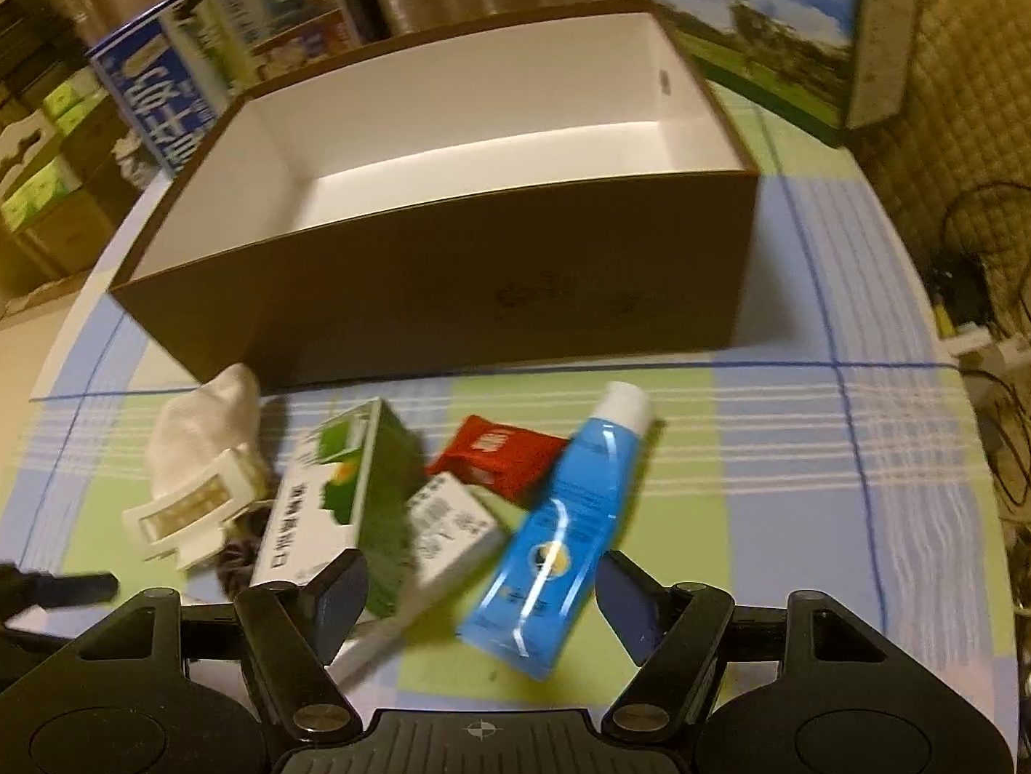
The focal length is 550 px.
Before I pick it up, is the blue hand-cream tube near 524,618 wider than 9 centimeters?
No.
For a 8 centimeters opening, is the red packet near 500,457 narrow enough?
Yes.
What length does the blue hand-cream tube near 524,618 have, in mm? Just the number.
139
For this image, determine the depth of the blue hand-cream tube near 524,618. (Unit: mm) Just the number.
231
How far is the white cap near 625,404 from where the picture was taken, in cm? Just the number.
24.9
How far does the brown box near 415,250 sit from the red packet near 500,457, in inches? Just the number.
4.0
